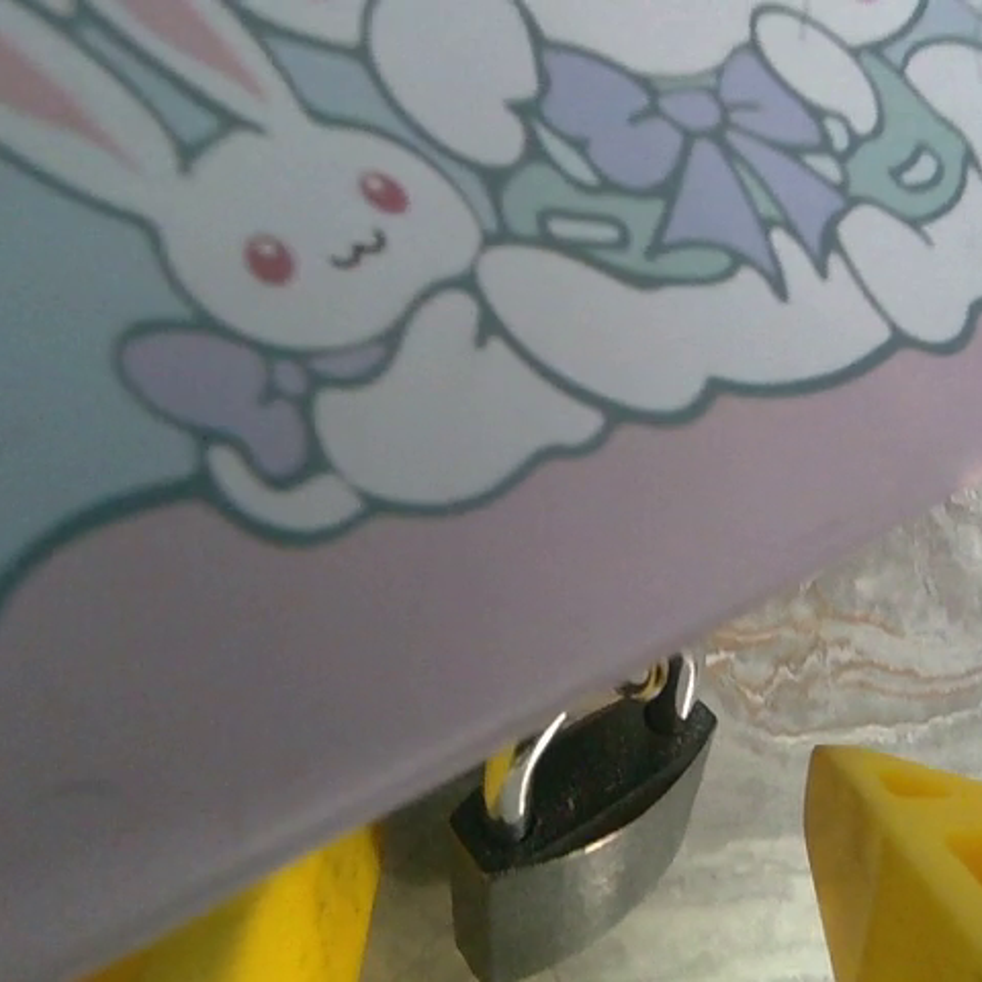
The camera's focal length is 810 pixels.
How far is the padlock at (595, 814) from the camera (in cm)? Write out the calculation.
Physical size ≈ 3.5 cm
Edges: (453, 910), (710, 738)
Size in pixels = √((710 - 453)² + (910 - 738)²) = 309 px
Depth = focal length × physical size / size in pixels = 810 × 3.5 / 309 = 9.2 cm
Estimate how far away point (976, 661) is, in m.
0.151
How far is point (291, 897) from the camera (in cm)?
6.8
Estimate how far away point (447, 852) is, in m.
0.101
